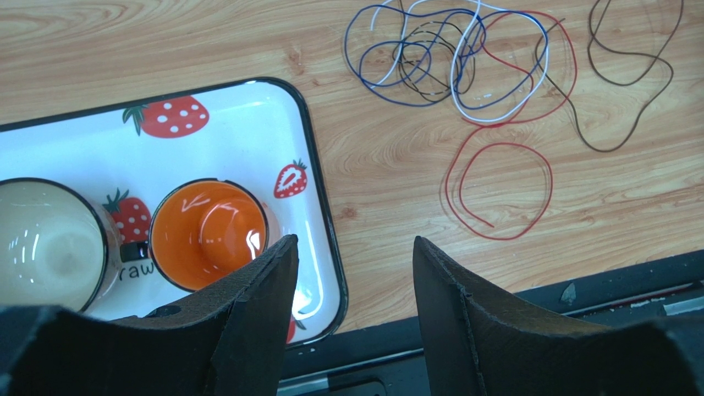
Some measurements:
The off-center distance of the strawberry-print tray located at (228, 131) from the gripper centerline is 13.2 cm left.
The gap between the jaw tips and the glossy orange round cup is about 23.8 cm.
Only counting the approach direction, the strawberry-print tray is forward of the fingertip plane by 20.5 cm.
